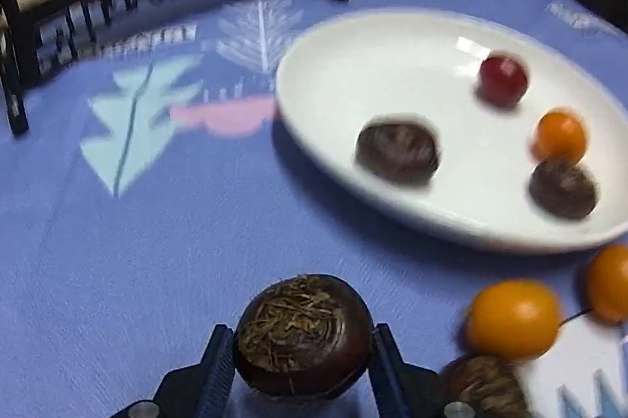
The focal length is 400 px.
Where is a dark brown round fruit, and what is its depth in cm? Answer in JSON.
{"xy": [303, 337], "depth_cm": 10.5}
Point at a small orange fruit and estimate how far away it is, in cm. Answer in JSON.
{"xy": [514, 319], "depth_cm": 13.7}
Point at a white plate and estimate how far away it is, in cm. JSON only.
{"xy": [362, 67], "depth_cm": 28.2}
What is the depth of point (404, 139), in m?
0.198
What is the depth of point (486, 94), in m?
0.261
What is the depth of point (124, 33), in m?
0.366
